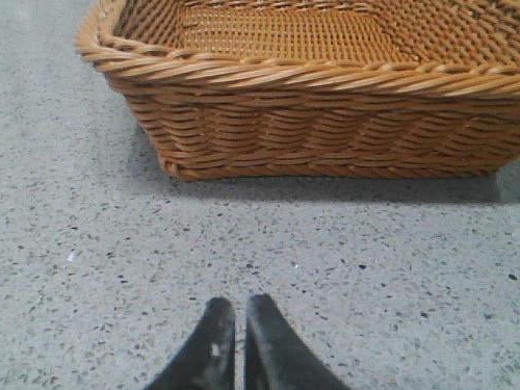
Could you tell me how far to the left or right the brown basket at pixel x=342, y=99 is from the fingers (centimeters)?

Maybe 4.3 centimeters to the right.

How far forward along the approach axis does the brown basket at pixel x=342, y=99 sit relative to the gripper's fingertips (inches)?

4.2 inches along the approach axis.

